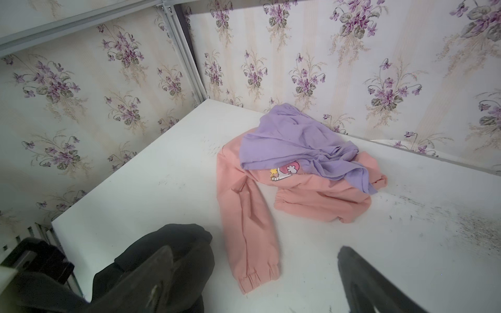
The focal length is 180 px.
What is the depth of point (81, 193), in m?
0.631
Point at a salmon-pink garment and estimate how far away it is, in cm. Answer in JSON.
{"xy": [310, 196], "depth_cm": 39.4}
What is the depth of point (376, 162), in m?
0.353
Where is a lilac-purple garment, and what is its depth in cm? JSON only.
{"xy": [289, 137], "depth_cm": 46.8}
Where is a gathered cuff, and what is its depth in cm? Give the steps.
Pixel: (261, 276)
Opposite edges: (239, 286), (278, 269)
Size in pixels = √((278 - 239)² + (286 - 269)²) = 43 px
Real size ≈ 8.1 cm
Distance from the camera = focal length · real size / size in pixels = 180 · 8.1 / 43 = 33.9 cm
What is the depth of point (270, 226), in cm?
38.7
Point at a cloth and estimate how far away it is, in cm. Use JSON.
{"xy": [194, 234], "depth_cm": 37.7}
